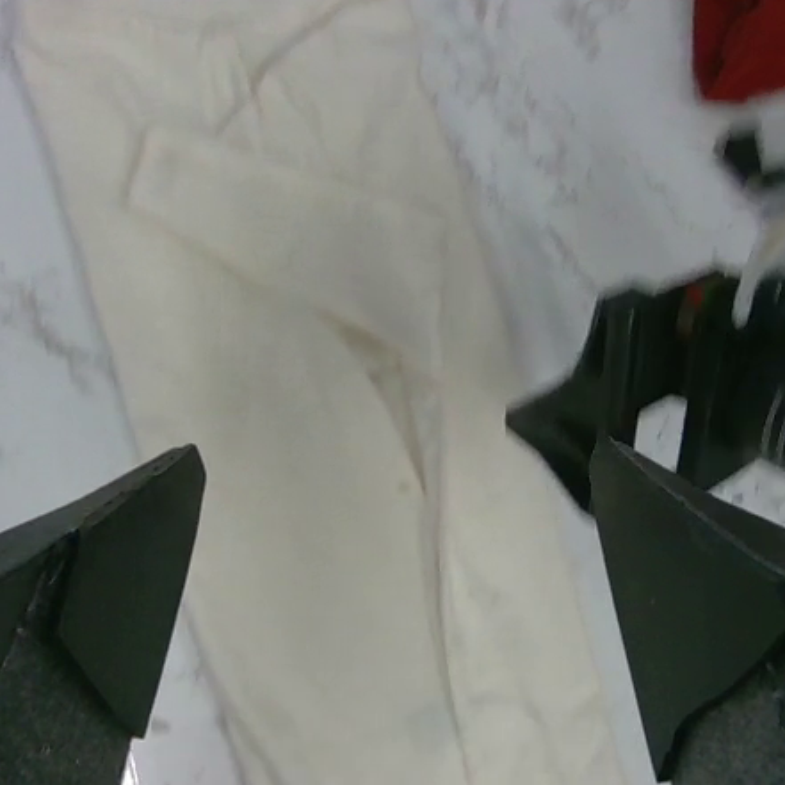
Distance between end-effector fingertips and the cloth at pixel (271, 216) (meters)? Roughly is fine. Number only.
0.31

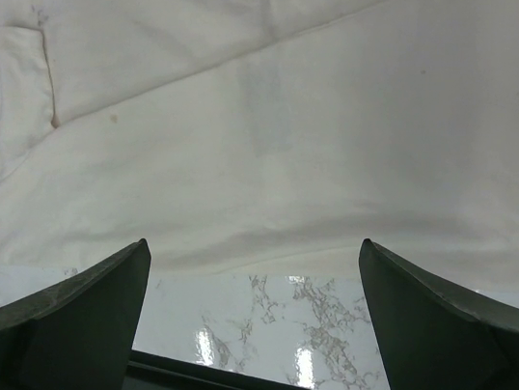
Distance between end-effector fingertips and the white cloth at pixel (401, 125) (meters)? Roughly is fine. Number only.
0.13

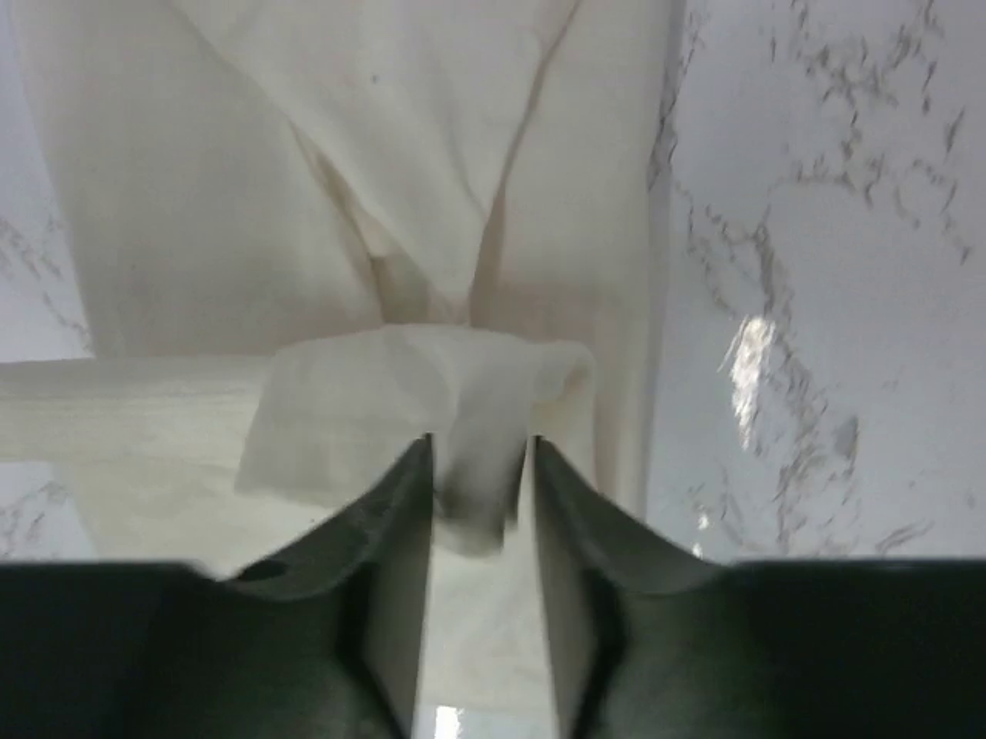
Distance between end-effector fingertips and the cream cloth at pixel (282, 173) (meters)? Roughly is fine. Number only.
0.14

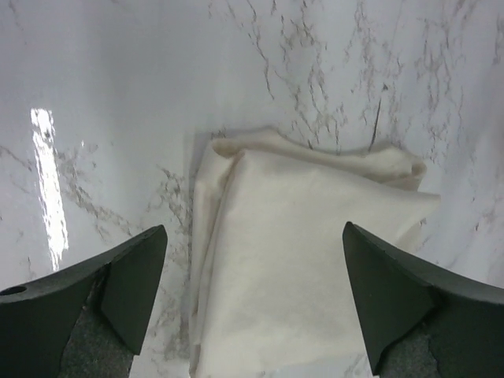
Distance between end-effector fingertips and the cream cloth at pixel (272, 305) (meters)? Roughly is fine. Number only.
0.16

